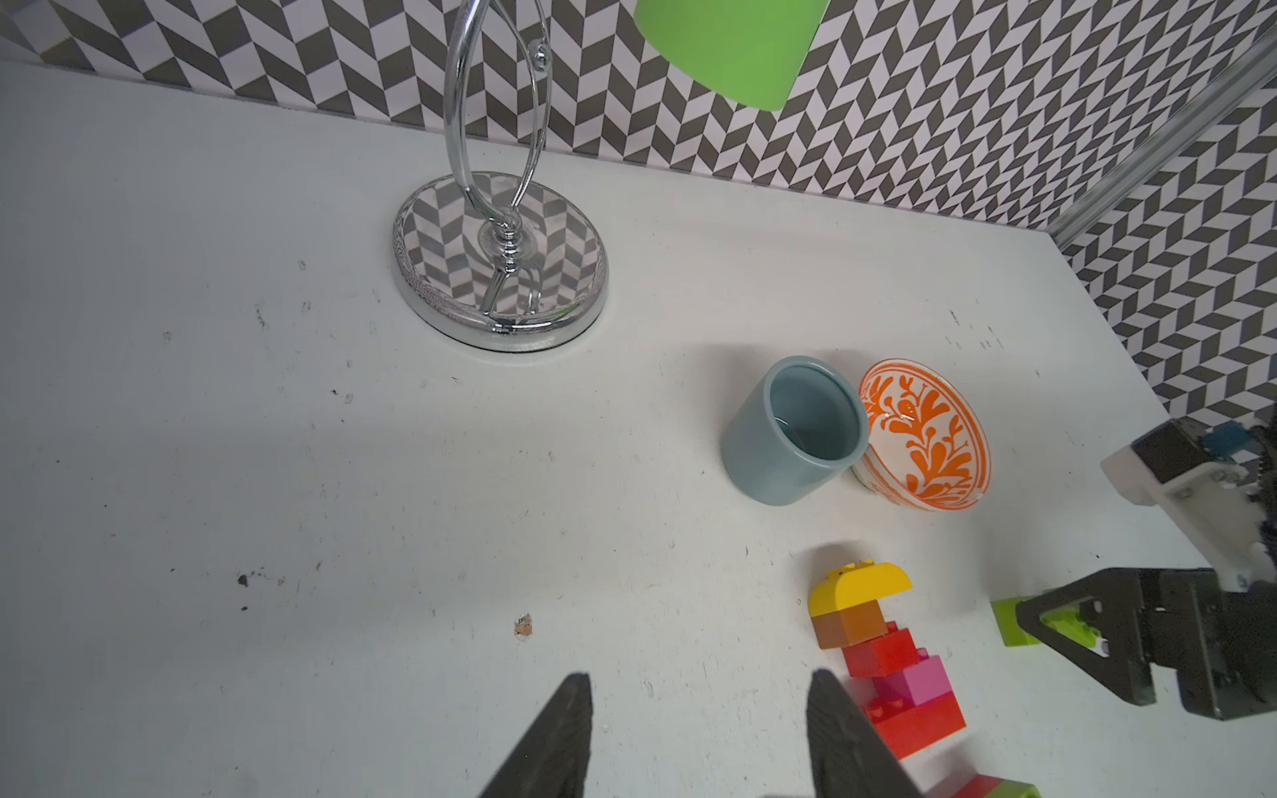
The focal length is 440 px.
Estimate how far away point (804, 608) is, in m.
0.301
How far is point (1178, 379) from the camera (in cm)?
61.7
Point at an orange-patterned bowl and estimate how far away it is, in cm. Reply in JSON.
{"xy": [924, 463], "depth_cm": 36.6}
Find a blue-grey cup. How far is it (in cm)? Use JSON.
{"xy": [805, 394], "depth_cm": 31.0}
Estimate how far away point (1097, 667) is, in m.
0.271
